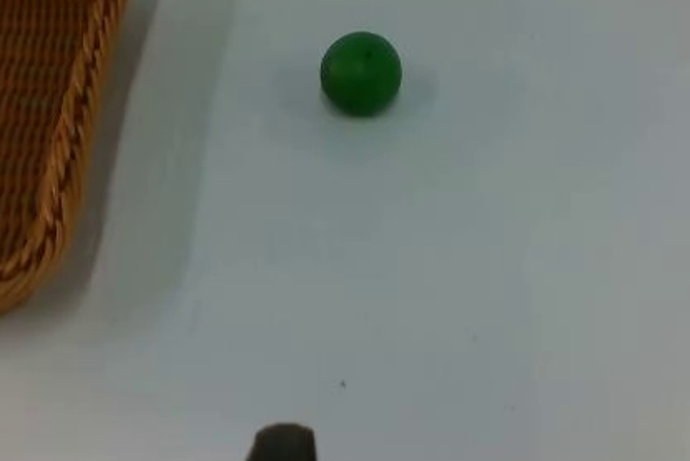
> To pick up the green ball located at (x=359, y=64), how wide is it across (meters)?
roughly 0.043 meters
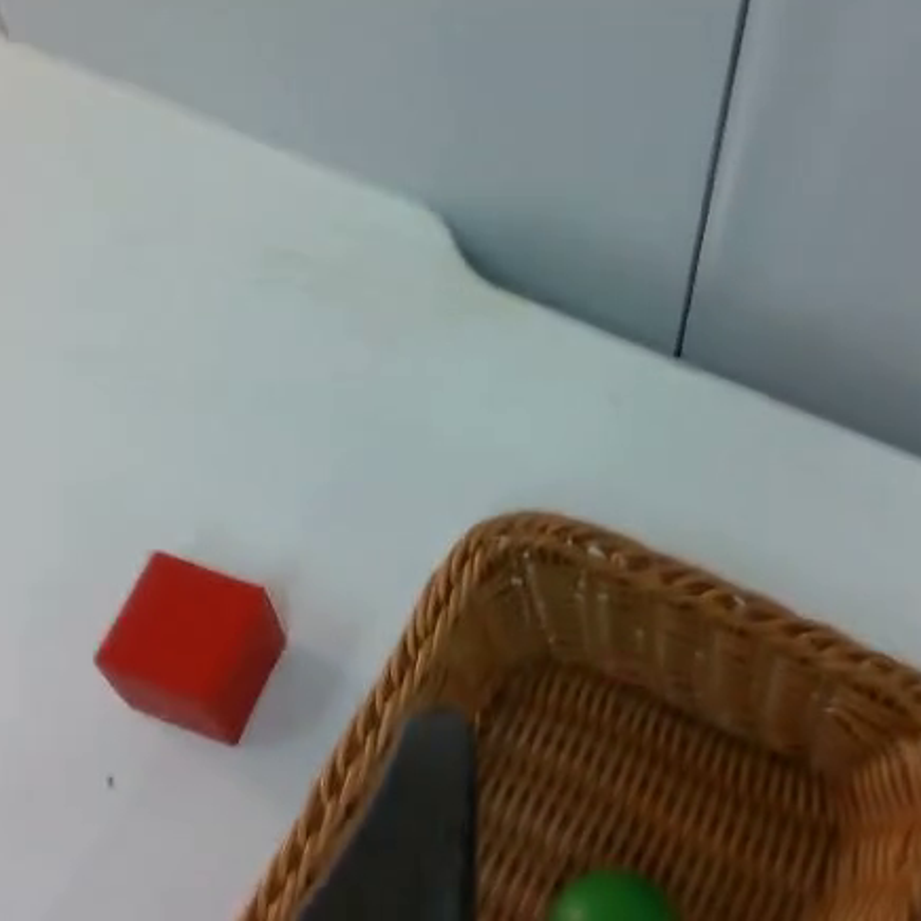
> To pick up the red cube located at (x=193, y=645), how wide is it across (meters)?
roughly 0.061 meters
